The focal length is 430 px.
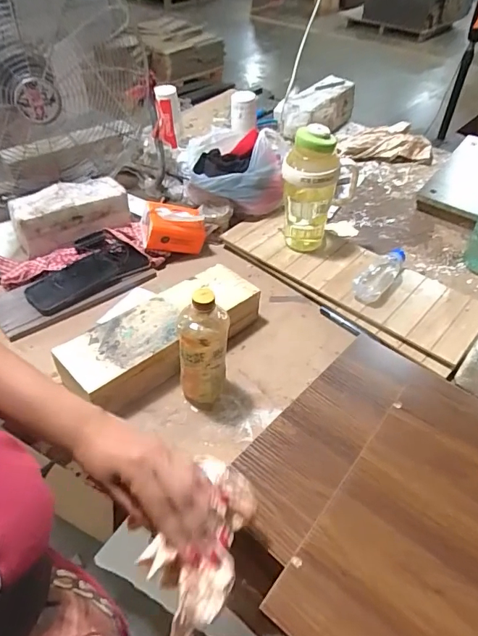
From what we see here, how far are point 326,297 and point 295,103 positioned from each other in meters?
0.757

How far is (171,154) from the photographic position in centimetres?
124.5

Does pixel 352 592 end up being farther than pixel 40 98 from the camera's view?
No

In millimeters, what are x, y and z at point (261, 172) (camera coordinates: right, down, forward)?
(52, -329, 983)

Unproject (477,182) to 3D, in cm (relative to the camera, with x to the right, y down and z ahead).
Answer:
(68.6, -38.9, 124.9)

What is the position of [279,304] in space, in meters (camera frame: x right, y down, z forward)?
(0.081, -0.028, 0.874)

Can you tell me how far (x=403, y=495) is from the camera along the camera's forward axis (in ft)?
1.438

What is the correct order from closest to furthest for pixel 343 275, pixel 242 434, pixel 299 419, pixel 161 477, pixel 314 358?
pixel 161 477, pixel 299 419, pixel 242 434, pixel 314 358, pixel 343 275

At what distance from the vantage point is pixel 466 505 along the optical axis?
43.6 cm

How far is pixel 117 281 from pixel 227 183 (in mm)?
325

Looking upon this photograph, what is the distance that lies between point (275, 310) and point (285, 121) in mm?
767

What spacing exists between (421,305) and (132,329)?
532 millimetres

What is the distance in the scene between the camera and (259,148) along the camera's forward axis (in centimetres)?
96.2

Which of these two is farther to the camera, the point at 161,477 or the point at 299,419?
the point at 299,419

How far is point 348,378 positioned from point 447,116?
234.0 cm

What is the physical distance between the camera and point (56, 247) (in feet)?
3.003

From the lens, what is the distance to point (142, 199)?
3.639 ft

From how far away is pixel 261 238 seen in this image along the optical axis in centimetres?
99.4

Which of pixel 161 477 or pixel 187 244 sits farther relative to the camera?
pixel 187 244

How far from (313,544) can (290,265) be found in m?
0.616

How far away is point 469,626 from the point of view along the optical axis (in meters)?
0.357

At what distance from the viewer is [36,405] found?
1.340ft

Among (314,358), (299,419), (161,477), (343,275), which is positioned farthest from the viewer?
(343,275)
